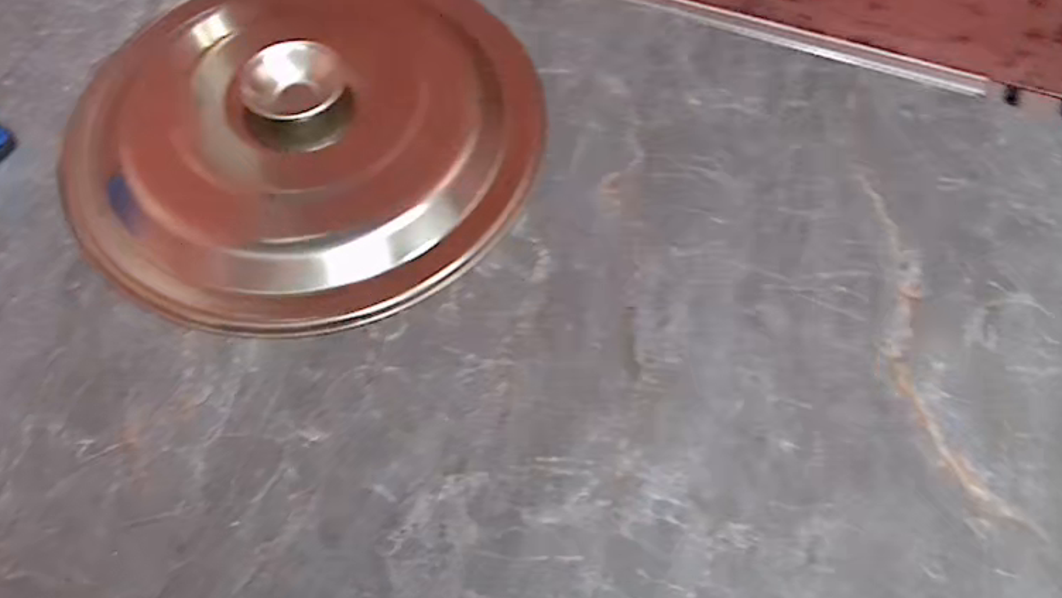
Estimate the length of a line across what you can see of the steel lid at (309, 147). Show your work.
Real size ≈ 26.1 cm
Opposite edges: (64, 147), (541, 147)
Size in the image = 541 - 64 = 477 px
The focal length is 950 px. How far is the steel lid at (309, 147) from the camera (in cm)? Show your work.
Distance = focal length × real size / size in the image = 950 × 26.1 / 477 = 52.0 cm
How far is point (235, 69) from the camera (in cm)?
53.7
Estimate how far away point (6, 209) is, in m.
0.505
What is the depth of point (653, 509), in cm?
39.3
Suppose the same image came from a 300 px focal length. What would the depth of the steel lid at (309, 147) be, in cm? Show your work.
Distance = focal length × real size / size in the image = 300 × 26.1 / 477 = 16.4 cm
